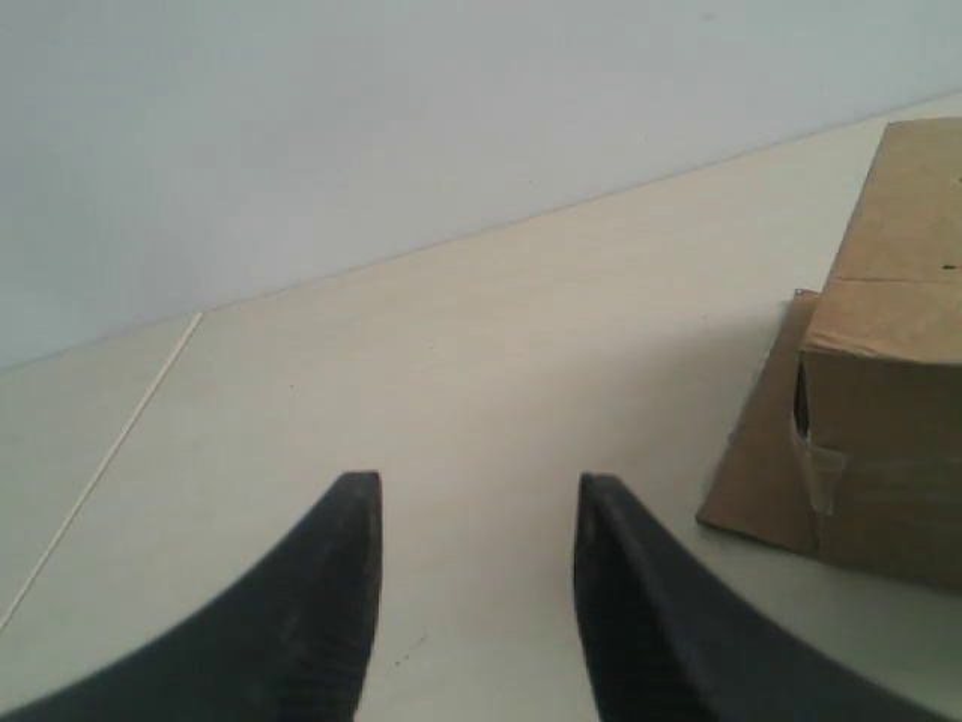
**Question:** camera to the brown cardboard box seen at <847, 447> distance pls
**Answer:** 263 mm

